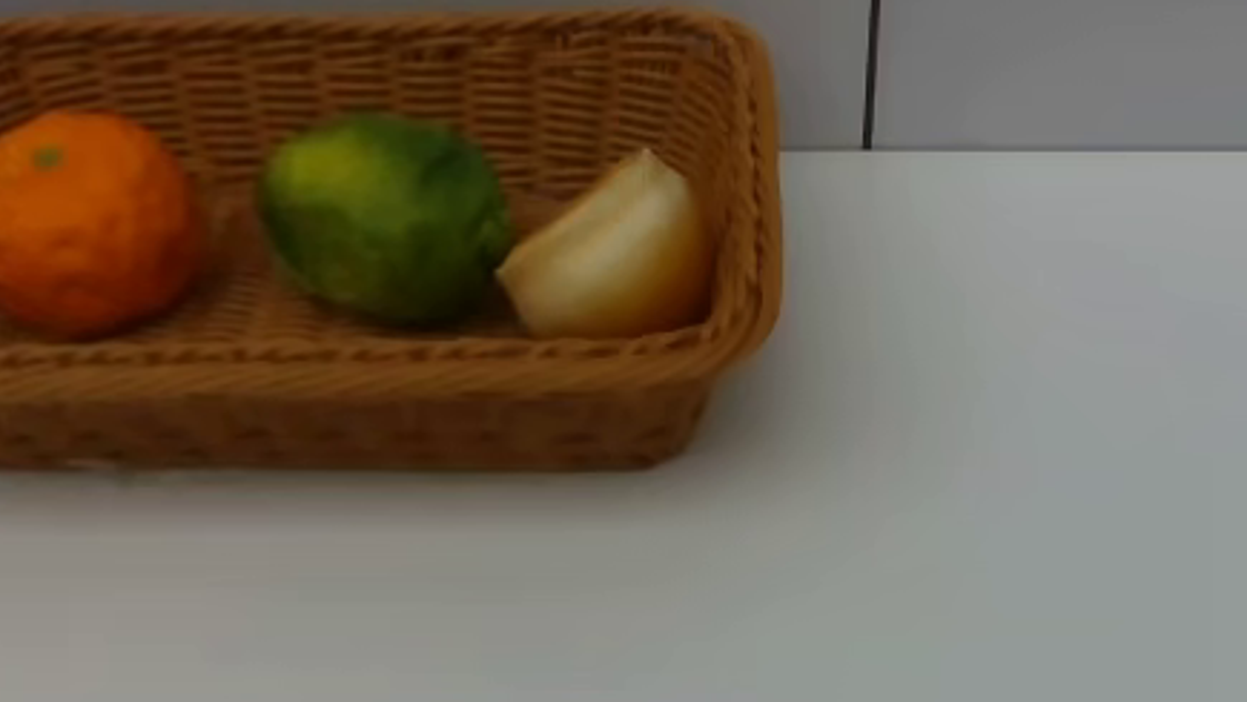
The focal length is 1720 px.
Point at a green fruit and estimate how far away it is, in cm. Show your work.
Pixel: (385, 216)
Endpoints: (274, 159), (494, 269)
Apparent span = sqrt((494 - 274)^2 + (269 - 159)^2) = 246 px
Actual span: about 7.5 cm
Distance from the camera = focal length * actual span / apparent span = 1720 * 7.5 / 246 = 52.4 cm
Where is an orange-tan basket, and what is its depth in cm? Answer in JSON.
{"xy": [250, 376], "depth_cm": 48.0}
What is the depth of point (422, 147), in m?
0.543
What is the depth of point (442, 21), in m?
0.607
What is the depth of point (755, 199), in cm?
54.4
